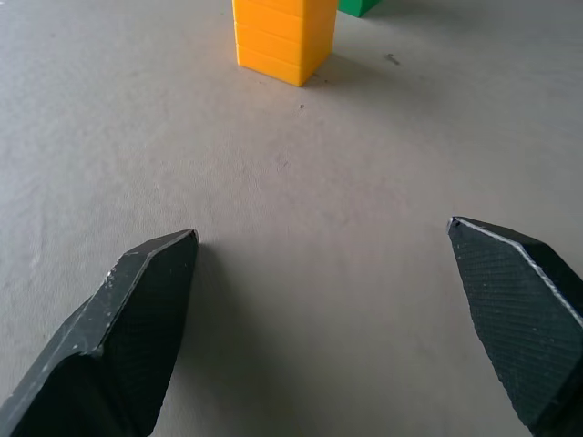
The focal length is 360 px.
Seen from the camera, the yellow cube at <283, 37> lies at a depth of 14cm.
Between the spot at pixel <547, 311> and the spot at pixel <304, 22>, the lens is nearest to the spot at pixel <547, 311>.
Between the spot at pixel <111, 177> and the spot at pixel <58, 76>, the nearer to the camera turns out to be the spot at pixel <111, 177>.
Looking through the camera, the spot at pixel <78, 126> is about 13cm away.
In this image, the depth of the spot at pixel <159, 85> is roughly 15cm.
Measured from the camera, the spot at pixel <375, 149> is 13cm away.
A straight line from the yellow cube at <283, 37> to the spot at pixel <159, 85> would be 5cm long.
